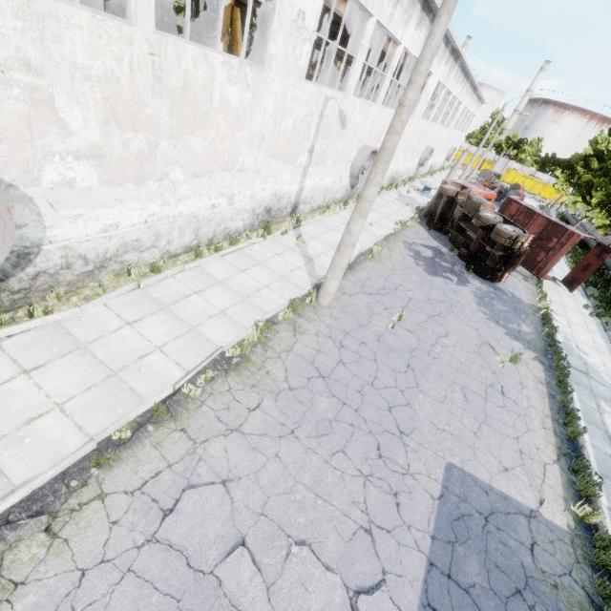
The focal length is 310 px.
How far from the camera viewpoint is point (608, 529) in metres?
6.30

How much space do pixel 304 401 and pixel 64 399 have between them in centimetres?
454

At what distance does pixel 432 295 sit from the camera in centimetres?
1302

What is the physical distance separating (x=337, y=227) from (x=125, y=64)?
36.8ft

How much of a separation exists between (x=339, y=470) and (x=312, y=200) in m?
13.1

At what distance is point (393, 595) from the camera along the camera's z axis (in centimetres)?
468

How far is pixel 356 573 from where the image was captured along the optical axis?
15.6ft

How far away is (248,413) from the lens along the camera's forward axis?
20.6 ft

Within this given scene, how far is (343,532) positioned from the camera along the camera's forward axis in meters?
5.14

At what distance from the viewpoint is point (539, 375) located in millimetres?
10664

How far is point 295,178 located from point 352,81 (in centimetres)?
466

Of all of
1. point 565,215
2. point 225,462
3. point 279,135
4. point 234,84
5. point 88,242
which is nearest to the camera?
point 225,462

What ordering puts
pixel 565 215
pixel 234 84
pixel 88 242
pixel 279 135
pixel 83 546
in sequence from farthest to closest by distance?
pixel 565 215 → pixel 279 135 → pixel 234 84 → pixel 88 242 → pixel 83 546

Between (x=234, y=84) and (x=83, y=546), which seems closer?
(x=83, y=546)

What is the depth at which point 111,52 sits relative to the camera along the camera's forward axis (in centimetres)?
555

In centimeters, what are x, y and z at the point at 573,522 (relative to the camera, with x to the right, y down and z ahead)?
(570, 462, 650)

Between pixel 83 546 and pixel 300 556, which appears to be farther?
pixel 300 556

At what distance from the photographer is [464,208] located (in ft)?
60.0

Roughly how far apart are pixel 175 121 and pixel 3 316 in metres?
5.67

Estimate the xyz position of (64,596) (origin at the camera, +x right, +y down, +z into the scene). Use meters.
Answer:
(-2.94, 3.54, 3.72)

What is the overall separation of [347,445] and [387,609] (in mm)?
2474

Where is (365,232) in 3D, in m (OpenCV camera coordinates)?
(3.21, -3.93, 16.45)

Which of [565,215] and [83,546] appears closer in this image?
[83,546]
